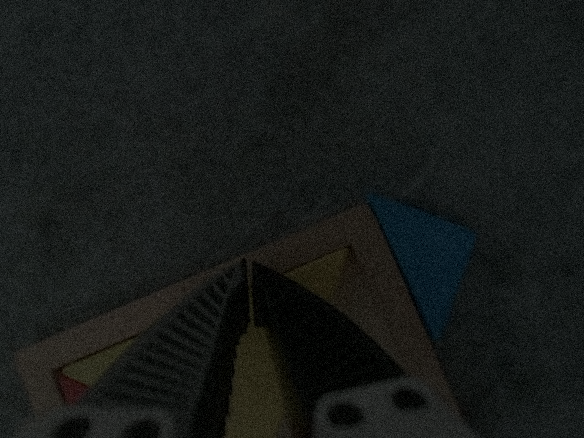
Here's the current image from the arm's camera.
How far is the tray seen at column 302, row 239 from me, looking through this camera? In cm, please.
12.0 centimeters
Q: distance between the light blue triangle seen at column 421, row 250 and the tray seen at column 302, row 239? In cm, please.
3.4 centimeters
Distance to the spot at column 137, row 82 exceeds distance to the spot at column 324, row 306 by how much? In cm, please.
2.2 centimeters
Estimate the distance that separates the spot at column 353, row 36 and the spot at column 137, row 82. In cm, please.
6.7 centimeters
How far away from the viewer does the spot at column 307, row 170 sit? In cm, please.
12.1 centimeters
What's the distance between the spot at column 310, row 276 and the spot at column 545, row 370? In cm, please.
7.0 centimeters
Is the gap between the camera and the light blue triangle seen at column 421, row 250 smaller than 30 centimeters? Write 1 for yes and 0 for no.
1
